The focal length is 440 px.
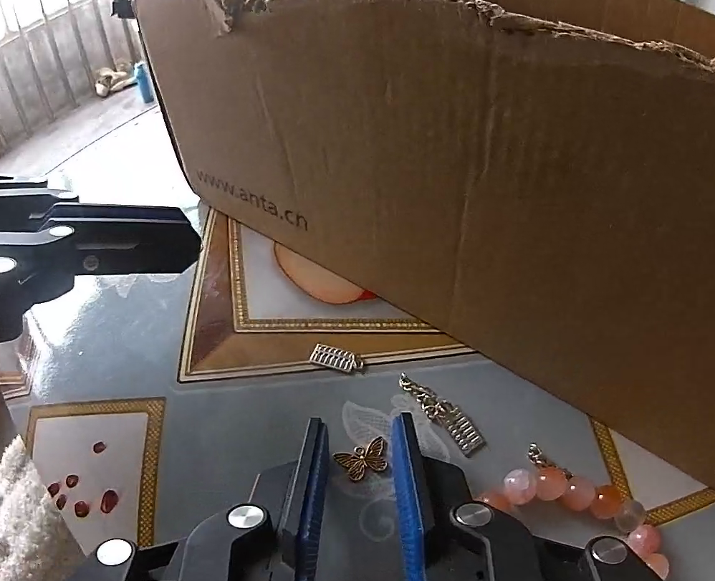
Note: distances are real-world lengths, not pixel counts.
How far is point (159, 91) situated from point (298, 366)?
0.139m

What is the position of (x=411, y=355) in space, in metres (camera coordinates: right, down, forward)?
(0.018, 0.022, 0.146)

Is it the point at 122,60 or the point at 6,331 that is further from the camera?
the point at 122,60

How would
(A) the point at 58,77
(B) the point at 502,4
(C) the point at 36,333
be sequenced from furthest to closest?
(A) the point at 58,77
(B) the point at 502,4
(C) the point at 36,333

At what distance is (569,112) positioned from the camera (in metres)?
0.073

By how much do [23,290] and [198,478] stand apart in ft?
0.247

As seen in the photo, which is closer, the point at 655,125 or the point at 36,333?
the point at 655,125

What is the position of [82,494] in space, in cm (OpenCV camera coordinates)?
(-9.3, 6.6, 11.4)

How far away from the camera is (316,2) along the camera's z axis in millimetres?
91

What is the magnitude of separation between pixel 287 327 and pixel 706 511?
0.531ft

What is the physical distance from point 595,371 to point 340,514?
8.3 cm

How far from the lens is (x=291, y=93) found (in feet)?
0.396

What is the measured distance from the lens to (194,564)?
5.8 centimetres

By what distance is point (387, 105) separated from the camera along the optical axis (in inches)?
4.01

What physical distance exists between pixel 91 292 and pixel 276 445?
12.2 centimetres

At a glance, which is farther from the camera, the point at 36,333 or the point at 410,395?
the point at 36,333

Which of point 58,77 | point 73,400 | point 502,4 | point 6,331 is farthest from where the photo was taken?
point 58,77

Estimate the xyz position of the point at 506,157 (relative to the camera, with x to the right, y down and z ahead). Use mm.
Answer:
(33, -30, 90)

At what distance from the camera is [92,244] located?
0.114 m

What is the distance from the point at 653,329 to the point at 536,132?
5.5 cm

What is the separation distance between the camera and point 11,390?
5.65 inches

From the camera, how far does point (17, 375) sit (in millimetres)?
149

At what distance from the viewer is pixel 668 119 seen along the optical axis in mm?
59
